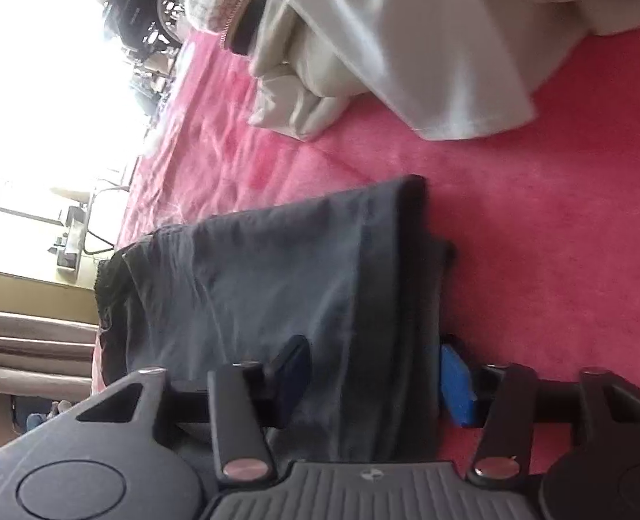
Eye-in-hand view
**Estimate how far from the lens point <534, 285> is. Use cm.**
13.1

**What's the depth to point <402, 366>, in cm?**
15.5

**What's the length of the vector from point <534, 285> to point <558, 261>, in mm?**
12

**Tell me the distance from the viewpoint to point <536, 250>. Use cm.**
13.3

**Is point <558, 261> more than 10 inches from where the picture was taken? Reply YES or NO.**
NO

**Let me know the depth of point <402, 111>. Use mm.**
154

